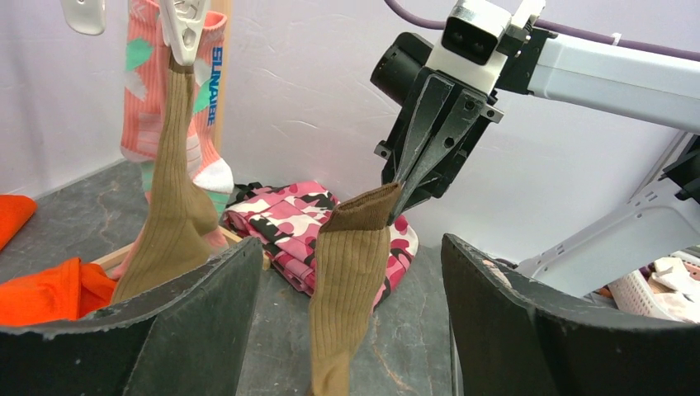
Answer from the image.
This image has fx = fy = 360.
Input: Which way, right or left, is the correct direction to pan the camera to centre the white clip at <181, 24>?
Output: left
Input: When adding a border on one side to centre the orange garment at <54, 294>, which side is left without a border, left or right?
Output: right
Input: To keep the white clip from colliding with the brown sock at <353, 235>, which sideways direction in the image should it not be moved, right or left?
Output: right
